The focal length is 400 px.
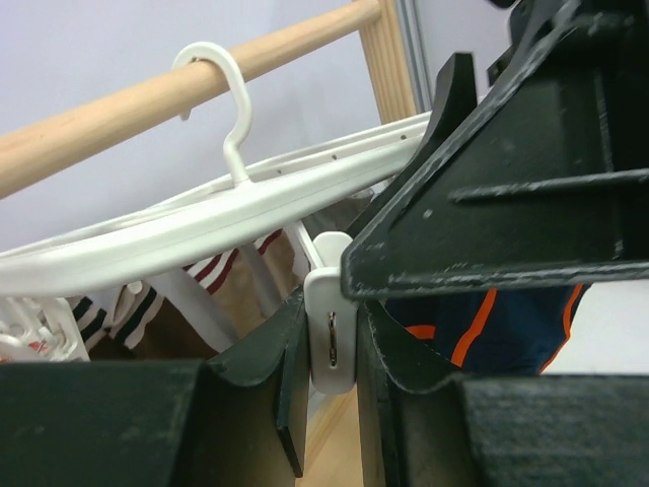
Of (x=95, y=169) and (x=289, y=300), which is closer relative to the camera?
(x=289, y=300)

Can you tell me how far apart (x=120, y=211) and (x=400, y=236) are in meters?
0.427

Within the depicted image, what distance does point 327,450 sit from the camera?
2.029 feet

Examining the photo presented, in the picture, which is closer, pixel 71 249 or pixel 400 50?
pixel 71 249

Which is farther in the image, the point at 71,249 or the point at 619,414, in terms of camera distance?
the point at 71,249

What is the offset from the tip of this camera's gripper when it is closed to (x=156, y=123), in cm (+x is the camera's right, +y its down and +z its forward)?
(-11.6, -10.0, 11.3)

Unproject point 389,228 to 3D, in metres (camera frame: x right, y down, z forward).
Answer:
(0.015, -0.004, 0.098)

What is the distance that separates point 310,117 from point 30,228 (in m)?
0.403

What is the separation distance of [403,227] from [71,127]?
0.696 feet

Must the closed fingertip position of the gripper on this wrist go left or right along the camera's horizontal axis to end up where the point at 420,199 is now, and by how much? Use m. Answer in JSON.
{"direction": "right", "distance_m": 0.022}

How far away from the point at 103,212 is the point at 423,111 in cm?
67.3

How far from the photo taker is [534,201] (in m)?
0.100

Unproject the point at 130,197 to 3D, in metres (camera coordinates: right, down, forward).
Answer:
(-0.227, -0.053, 0.448)

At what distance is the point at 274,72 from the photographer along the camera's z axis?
0.561 metres

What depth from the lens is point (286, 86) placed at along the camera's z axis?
0.581 meters

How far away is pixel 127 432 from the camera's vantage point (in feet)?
0.102

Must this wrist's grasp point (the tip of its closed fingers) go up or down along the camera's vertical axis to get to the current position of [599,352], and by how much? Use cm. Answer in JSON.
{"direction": "down", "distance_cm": 15.2}

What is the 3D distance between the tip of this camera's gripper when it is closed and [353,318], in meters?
0.030

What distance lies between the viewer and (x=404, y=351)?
0.279ft

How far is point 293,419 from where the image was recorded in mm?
89

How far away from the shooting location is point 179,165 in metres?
0.486

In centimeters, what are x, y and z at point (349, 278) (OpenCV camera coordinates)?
(0.5, 0.8, 9.7)

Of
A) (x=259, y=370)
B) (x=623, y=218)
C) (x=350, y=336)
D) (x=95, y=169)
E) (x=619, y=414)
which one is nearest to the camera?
(x=619, y=414)

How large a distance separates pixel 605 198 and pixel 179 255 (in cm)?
11.2

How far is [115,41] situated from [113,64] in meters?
0.024

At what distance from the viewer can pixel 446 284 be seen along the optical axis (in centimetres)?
9.6

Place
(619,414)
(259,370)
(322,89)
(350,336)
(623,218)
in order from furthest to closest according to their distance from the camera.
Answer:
(322,89)
(350,336)
(623,218)
(259,370)
(619,414)
